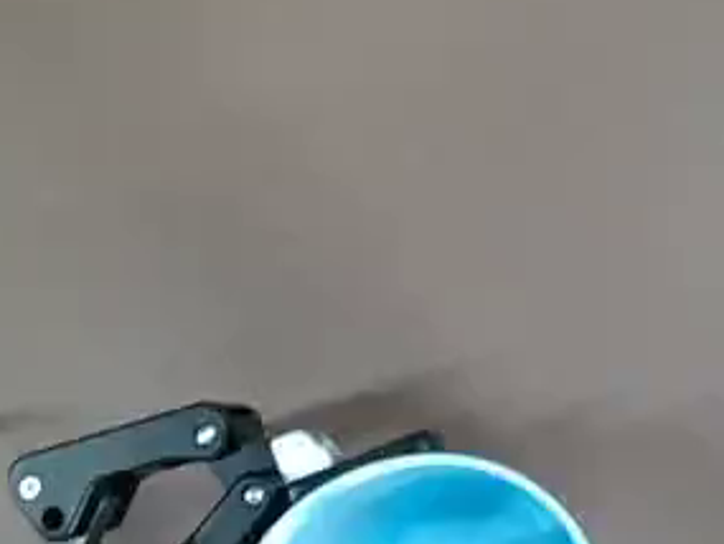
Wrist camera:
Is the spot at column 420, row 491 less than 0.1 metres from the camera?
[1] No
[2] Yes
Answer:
[1]
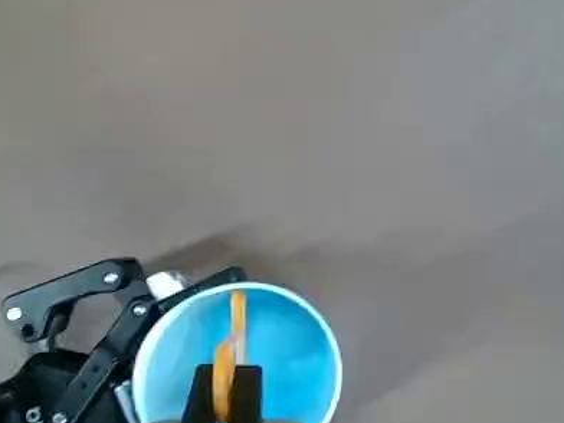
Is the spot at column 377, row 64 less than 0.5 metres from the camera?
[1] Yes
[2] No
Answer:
[1]
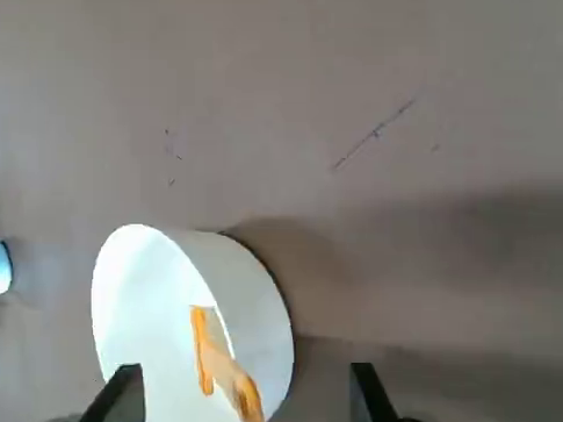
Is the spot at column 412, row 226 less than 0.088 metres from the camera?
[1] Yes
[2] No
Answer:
[2]
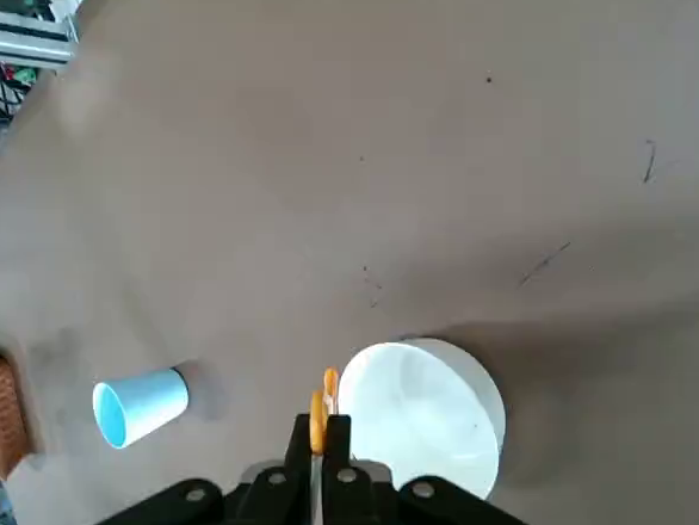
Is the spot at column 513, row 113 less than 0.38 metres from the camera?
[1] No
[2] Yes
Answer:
[2]
